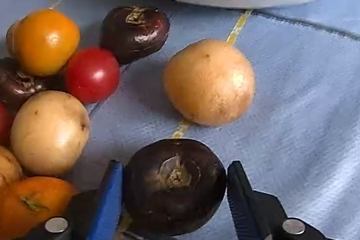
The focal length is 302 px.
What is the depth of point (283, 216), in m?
0.082
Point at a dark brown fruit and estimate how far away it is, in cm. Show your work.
Location: (174, 187)
Opposite edges: (124, 187), (225, 187)
Apparent span = 225 - 124 = 101 px
Actual span ≈ 3.9 cm
Distance from the camera = focal length · actual span / apparent span = 302 · 3.9 / 101 = 11.7 cm
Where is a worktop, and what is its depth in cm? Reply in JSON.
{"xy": [346, 93], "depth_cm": 15.8}
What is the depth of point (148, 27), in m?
0.178
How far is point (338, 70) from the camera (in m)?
0.169
